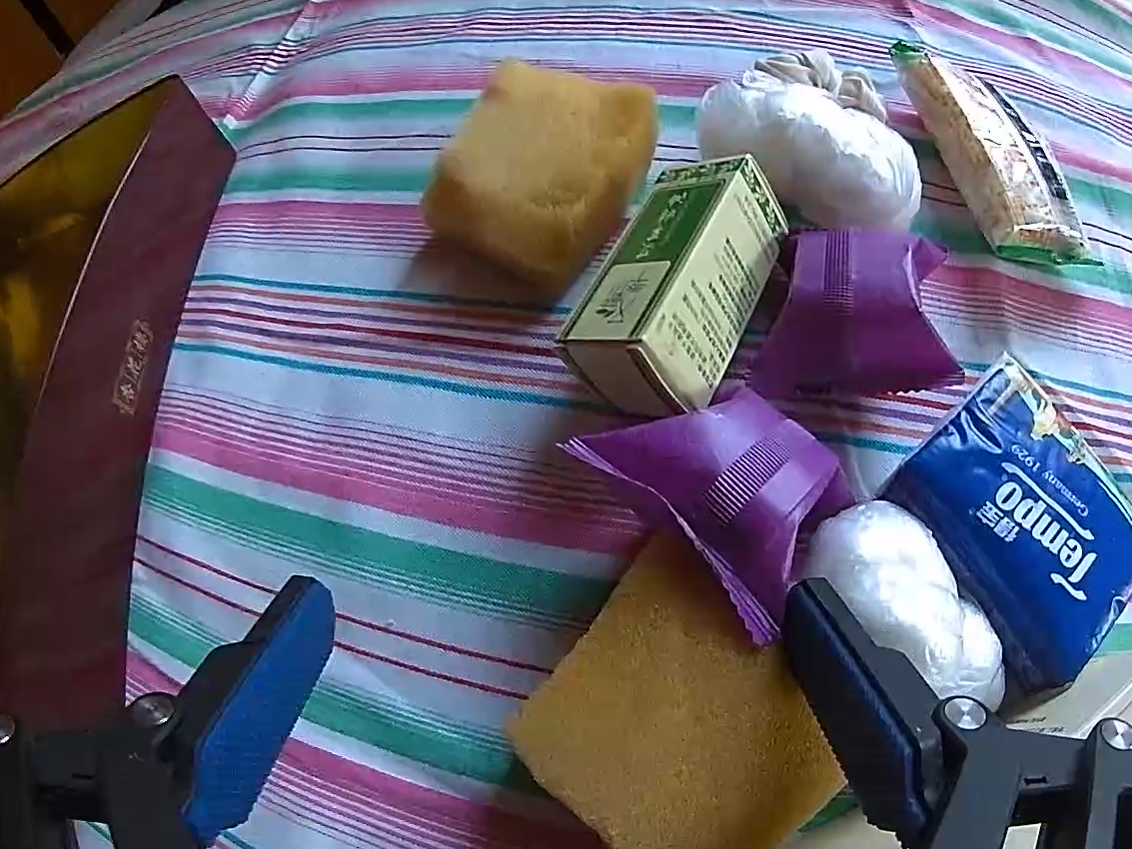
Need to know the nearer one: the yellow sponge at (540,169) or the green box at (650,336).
green box
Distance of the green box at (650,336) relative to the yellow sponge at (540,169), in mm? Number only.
73
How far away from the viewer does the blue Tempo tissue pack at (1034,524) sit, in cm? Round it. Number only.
11
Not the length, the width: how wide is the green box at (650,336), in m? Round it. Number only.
0.04
